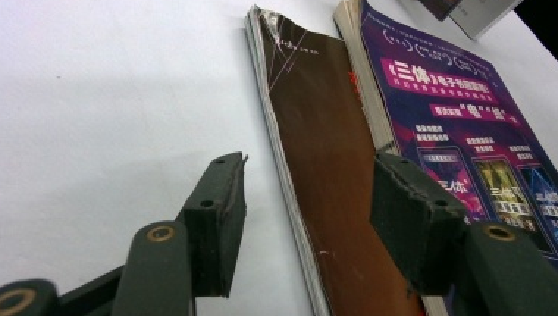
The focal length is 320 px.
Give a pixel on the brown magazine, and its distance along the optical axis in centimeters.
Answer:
(325, 168), 16.0 centimeters

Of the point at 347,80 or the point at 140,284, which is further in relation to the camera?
the point at 347,80

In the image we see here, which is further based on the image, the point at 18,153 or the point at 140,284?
the point at 18,153

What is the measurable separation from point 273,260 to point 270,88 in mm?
86

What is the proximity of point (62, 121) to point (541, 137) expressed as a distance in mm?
375

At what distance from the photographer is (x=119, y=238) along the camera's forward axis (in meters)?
0.112

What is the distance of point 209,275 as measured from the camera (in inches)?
2.82

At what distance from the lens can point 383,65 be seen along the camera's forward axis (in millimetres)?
203

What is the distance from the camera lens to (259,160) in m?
0.152

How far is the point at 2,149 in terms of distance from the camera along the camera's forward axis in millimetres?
109

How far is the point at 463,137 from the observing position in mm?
205

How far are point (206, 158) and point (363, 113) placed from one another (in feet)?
0.339

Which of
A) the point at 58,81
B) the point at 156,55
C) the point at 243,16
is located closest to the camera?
the point at 58,81

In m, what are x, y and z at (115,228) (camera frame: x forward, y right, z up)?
(0.112, -0.057, -0.025)

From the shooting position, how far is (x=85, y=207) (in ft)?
0.366

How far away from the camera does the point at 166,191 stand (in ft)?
0.415

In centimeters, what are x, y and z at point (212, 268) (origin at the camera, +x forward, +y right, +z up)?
(7.1, -1.5, -2.5)

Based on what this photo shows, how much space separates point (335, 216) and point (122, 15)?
0.475ft
